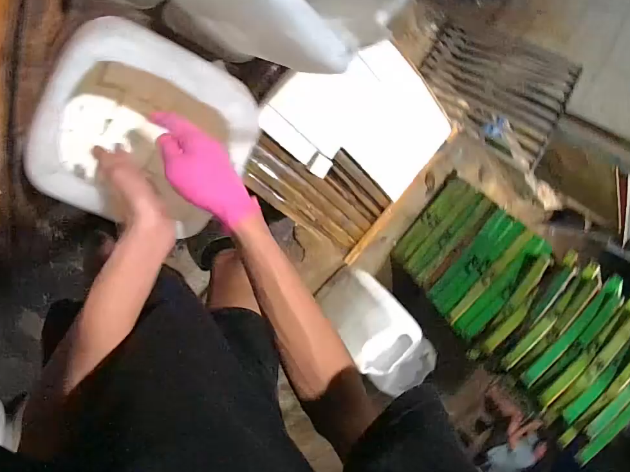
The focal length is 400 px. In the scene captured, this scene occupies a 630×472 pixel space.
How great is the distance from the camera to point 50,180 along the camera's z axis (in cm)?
35.8

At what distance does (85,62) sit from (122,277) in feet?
0.742

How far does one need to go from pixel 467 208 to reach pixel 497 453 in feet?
10.866

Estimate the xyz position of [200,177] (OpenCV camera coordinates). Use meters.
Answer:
(-0.114, -0.059, 0.384)

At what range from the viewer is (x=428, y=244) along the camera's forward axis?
5.440 ft

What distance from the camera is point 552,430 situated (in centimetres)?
259.4

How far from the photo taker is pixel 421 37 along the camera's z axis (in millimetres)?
1403

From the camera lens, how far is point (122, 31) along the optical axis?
32.8cm

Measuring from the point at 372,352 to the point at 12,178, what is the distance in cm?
127.1

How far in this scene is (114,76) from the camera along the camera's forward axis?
0.474m

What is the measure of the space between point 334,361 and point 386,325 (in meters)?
1.098

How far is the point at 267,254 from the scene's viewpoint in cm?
37.6

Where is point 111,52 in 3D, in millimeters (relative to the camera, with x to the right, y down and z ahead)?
(-197, -188, 329)

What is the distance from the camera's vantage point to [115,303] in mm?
333

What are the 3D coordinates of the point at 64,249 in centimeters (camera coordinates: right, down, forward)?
(-81.5, 4.0, 111.3)

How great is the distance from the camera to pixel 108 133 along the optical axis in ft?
1.654
